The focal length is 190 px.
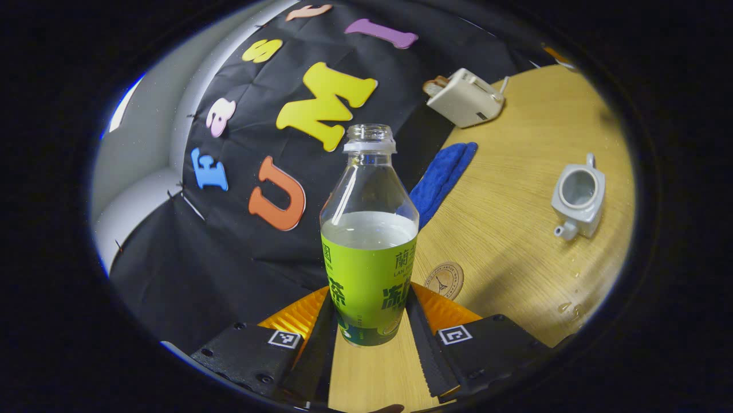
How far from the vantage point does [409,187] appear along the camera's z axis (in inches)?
23.16

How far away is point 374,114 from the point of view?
1.654 ft

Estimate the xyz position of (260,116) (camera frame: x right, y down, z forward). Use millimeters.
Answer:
(-399, -405, 521)

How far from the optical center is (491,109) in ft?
0.895

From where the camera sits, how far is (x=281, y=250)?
74.1cm

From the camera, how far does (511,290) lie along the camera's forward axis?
12.9cm

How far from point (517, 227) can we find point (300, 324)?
24.3cm

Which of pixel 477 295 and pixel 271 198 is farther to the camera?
pixel 271 198

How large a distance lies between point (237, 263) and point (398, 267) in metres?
0.929

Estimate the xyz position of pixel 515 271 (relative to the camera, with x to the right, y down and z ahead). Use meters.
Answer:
(0.163, 0.076, 0.140)

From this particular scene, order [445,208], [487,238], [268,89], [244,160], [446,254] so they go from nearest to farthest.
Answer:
1. [487,238]
2. [446,254]
3. [445,208]
4. [268,89]
5. [244,160]

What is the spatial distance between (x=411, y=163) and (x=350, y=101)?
304 millimetres

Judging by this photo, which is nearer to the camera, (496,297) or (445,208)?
(496,297)

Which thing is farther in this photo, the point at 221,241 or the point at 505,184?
the point at 221,241

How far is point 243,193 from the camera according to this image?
0.670 metres

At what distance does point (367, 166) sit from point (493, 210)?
0.232 metres

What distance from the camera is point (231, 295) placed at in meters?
0.598

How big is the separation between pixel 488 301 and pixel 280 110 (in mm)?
770

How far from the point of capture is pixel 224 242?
2.349 feet

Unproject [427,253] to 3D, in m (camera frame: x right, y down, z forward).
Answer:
(0.117, 0.093, 0.328)

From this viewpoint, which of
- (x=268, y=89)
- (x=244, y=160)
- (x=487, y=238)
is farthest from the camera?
(x=244, y=160)

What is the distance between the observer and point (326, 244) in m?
0.098
